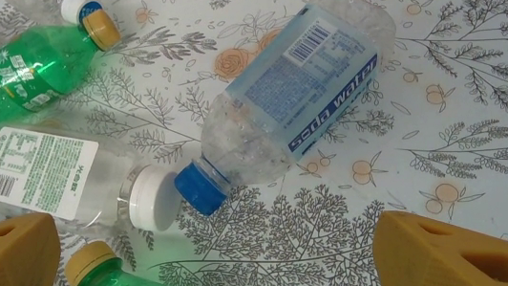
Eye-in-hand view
Prompt: What's the actual width across the white-labelled bottle located at <277, 108>? In meters, please.
Response: 0.062

Prompt: How far should the jaws open to grab the pale blue label located at <320, 63>? In meters, please.
Response: 0.080

Prompt: Jaw opening for the blue cap located at <201, 192>? In meters, please.
Response: 0.019

Prompt: What's nearer the camera in this picture, the green bottle located at <35, 70> or the pale blue label located at <320, 63>?
Response: pale blue label

